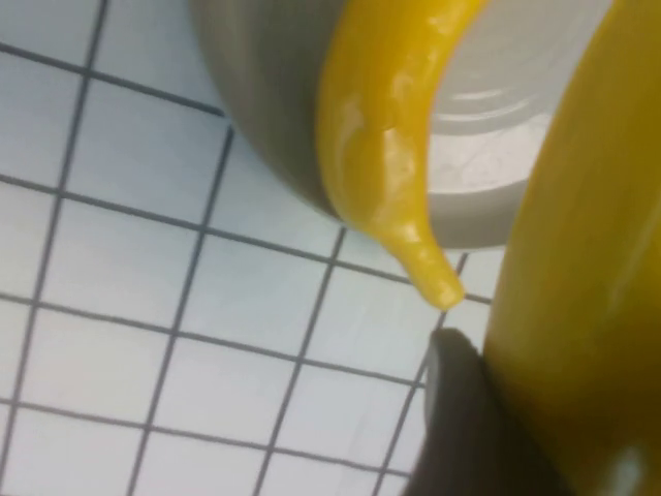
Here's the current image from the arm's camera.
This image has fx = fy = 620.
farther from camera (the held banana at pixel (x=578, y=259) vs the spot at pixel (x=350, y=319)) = The spot at pixel (x=350, y=319)
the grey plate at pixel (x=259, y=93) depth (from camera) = 0.197 metres
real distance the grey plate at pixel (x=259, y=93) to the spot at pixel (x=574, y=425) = 0.147 metres
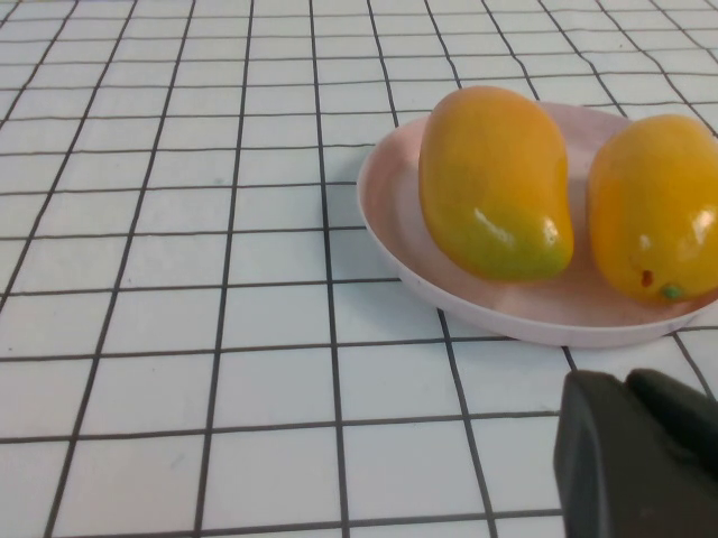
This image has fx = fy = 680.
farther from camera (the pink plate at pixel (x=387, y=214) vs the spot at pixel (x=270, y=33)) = The spot at pixel (x=270, y=33)
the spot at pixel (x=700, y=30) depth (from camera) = 0.536 metres
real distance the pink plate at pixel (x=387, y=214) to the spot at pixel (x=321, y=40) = 0.230 metres
